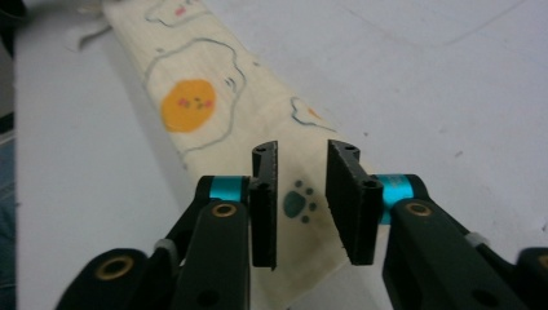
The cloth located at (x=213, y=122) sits 14.3cm from the camera.
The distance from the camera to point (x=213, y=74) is 16.3cm.
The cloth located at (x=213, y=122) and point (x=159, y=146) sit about 5.3cm from each other.
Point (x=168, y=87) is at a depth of 17.1cm.
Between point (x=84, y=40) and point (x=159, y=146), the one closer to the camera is point (x=159, y=146).
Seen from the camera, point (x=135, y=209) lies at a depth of 15.5cm.
